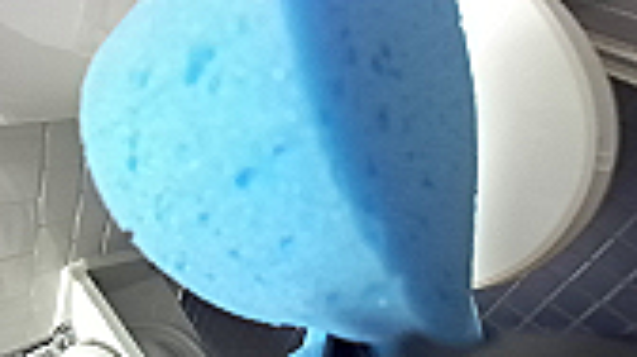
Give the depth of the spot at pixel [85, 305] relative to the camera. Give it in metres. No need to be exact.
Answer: Approx. 0.83 m
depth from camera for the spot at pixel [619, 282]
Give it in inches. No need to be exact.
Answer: Approx. 21 in
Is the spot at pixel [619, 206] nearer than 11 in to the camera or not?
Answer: No
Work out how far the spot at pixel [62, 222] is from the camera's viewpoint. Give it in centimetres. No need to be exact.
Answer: Approx. 79 cm
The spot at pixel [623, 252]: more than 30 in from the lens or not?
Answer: No
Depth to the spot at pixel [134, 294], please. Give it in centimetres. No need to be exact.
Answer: Approx. 104 cm
